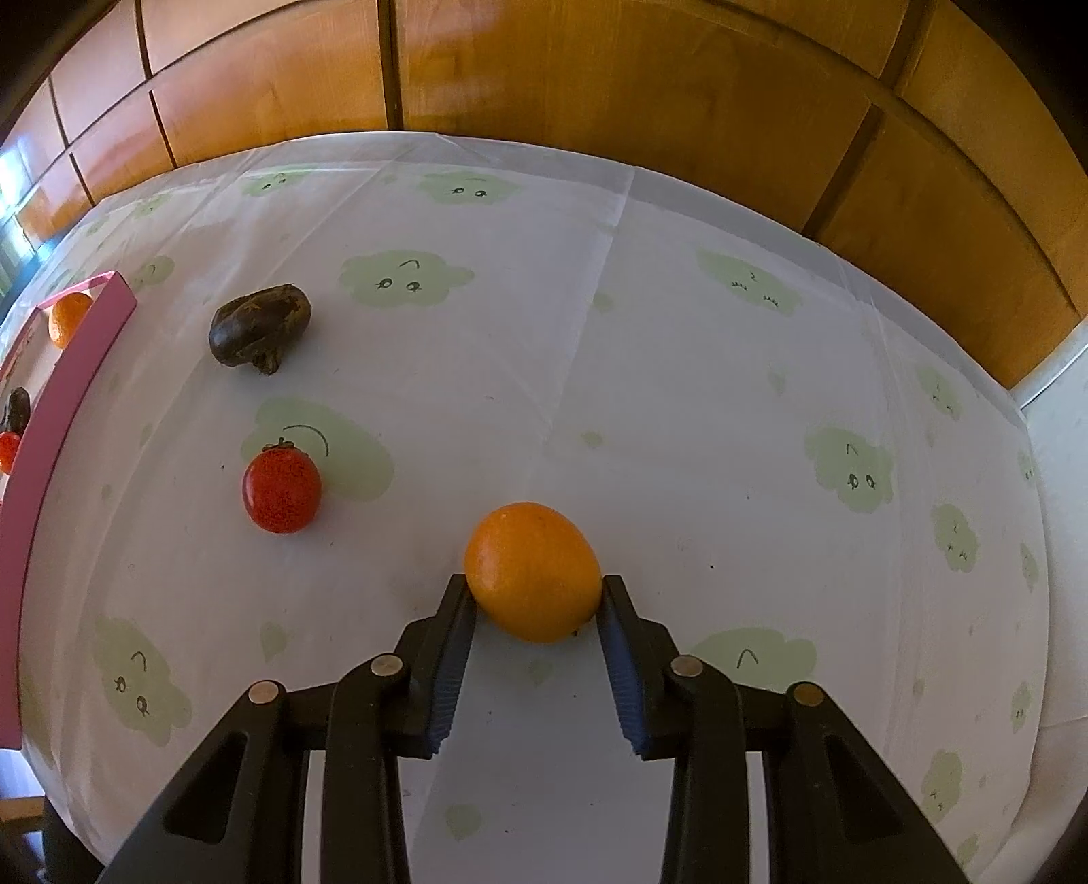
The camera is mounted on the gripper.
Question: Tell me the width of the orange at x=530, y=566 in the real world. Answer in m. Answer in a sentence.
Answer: My estimate is 0.040 m.

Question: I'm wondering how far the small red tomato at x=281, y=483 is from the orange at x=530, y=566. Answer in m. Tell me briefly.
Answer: Close to 0.080 m.

